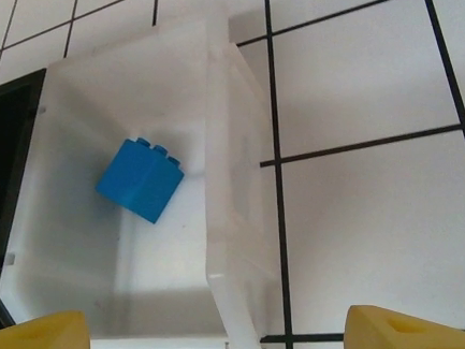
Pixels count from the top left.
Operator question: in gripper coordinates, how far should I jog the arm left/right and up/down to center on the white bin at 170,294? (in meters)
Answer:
0.023 m to the left; 0.102 m down
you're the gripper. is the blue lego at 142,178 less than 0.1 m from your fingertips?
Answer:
Nope
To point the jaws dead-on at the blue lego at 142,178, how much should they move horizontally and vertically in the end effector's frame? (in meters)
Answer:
0.040 m to the left; 0.042 m down
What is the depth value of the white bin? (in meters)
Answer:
0.249 m
